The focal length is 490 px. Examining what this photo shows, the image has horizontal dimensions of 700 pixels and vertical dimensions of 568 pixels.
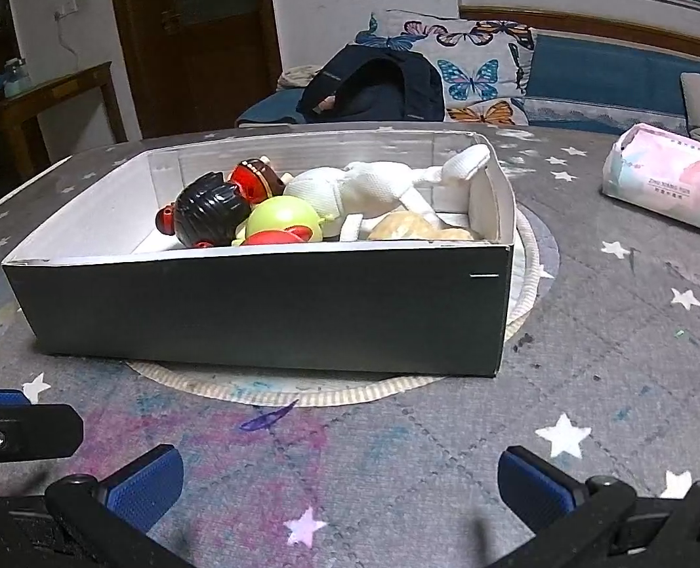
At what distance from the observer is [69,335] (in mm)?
258

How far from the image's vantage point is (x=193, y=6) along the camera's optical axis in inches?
84.33

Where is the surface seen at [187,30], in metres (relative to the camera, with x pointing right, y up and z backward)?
(-0.835, 1.352, -2.212)

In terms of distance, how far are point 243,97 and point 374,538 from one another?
248.1cm

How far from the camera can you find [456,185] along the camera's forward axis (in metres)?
0.275

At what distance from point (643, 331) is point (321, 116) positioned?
125.9 cm

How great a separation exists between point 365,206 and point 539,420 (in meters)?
0.172

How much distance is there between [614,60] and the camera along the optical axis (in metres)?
1.543

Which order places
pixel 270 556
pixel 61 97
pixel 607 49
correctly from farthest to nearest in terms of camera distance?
pixel 61 97 > pixel 607 49 > pixel 270 556

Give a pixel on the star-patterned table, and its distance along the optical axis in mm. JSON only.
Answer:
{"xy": [634, 375], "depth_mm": 216}

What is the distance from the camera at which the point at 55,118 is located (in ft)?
7.967

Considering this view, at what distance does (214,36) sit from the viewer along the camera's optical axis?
2.197 metres

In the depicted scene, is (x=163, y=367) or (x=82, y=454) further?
(x=163, y=367)

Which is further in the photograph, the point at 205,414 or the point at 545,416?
the point at 205,414

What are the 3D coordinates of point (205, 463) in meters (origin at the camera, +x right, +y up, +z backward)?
(-0.065, -0.079, -0.200)

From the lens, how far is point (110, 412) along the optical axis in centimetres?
23.1

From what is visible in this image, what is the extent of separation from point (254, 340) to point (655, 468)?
0.198 metres

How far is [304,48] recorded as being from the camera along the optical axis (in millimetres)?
1976
